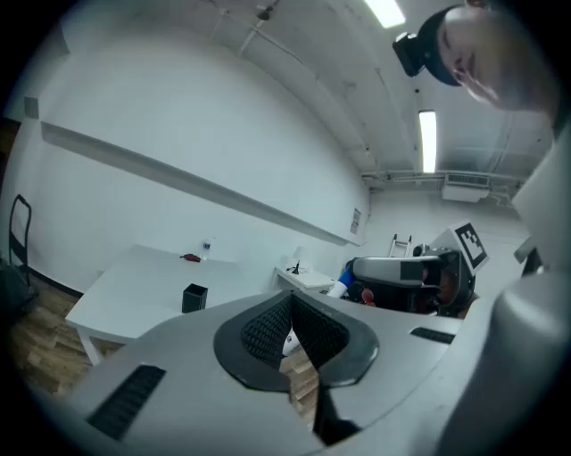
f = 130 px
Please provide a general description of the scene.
The photo shows a room with white walls and wood-look flooring, seen through a wide-angle lens. A white table stands to the left, with further equipment in the background. A person wearing dark headgear is visible at the upper right.
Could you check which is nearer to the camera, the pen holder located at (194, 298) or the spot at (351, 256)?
the pen holder located at (194, 298)
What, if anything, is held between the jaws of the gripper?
Nothing appears to be held.
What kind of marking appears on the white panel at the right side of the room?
A black-and-white square pattern
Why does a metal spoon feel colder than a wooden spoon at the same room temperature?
Metal conducts heat away from the hand more quickly than wood does.
